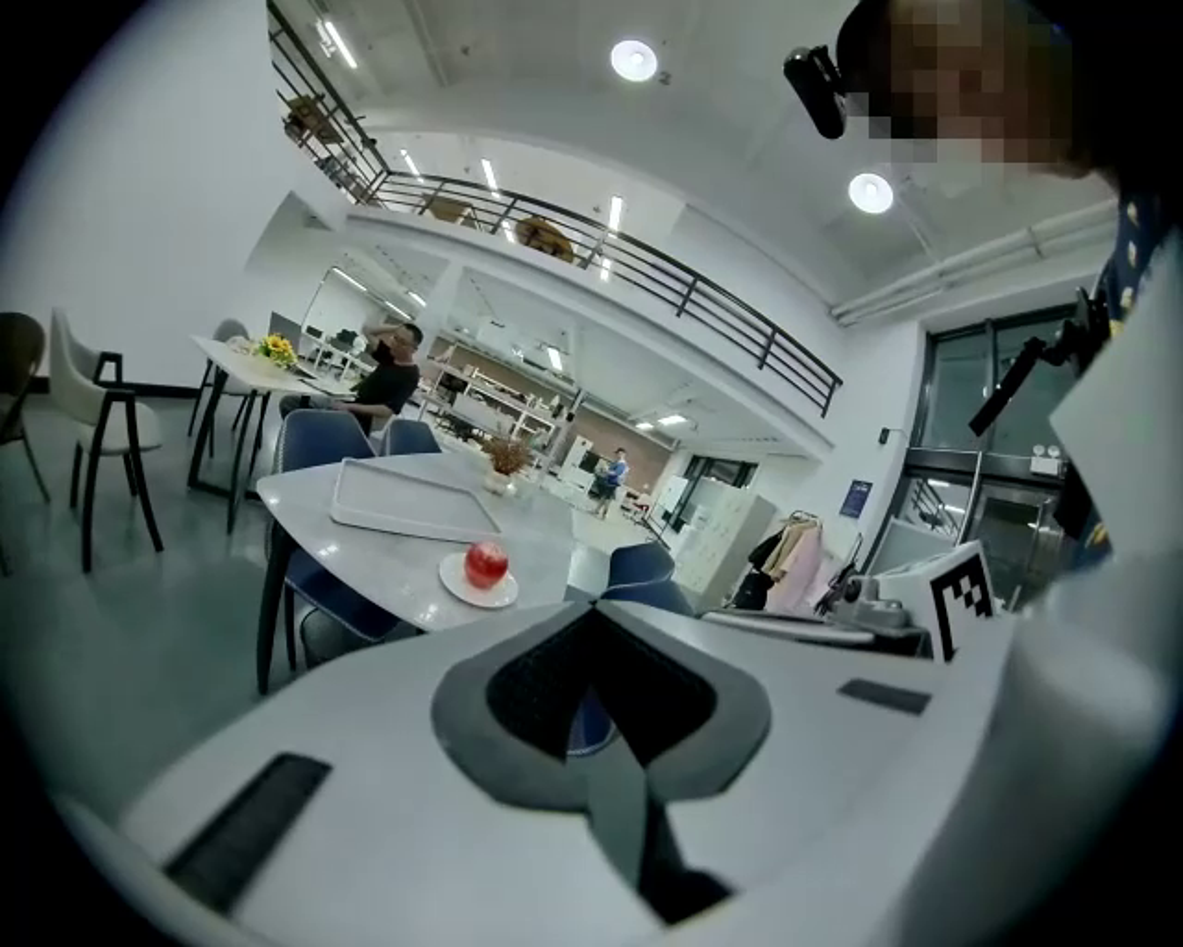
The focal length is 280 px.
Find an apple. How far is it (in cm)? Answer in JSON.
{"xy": [488, 561], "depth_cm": 46.1}
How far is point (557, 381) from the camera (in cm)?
309.4
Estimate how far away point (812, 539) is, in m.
2.530
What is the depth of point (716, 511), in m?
4.557
